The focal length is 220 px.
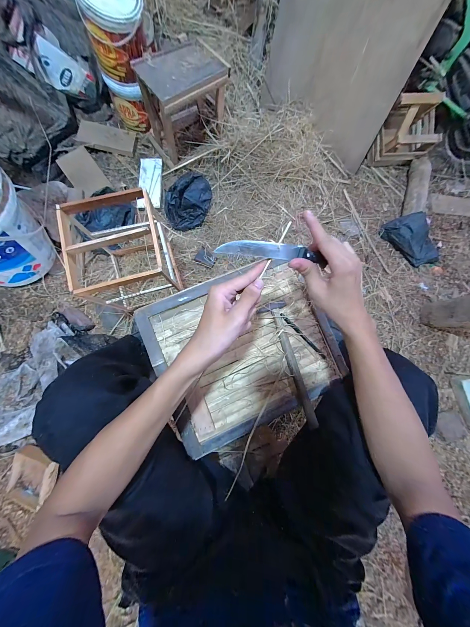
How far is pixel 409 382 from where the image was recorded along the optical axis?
0.373 m

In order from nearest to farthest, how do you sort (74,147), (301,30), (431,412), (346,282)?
1. (346,282)
2. (431,412)
3. (301,30)
4. (74,147)

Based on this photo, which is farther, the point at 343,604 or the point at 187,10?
the point at 187,10

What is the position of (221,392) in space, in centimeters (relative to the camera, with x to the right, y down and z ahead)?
(-2.9, 17.2, 48.4)

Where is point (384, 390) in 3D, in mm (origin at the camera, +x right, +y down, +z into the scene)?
(202, 105, 299)

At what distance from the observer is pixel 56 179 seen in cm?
87.8

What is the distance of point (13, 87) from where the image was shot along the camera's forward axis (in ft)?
2.643

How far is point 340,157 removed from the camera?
0.966 m

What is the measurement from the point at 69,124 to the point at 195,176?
0.563 metres

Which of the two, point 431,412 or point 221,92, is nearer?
point 431,412

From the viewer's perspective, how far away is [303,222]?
3.059 ft

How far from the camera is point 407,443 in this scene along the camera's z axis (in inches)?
11.27

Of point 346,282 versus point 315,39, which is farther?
point 315,39

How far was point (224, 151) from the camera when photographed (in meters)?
0.909

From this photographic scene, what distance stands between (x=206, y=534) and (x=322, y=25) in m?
1.454

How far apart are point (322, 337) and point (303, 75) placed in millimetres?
998

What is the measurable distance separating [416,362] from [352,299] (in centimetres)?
77.6

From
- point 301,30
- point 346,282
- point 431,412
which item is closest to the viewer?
point 346,282

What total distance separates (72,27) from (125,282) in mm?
1165

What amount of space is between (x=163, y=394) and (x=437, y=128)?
1.574 metres

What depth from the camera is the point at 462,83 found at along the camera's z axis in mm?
890

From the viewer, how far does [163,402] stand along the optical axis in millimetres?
258

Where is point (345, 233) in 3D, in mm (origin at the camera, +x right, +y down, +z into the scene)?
(481, -350, 964)
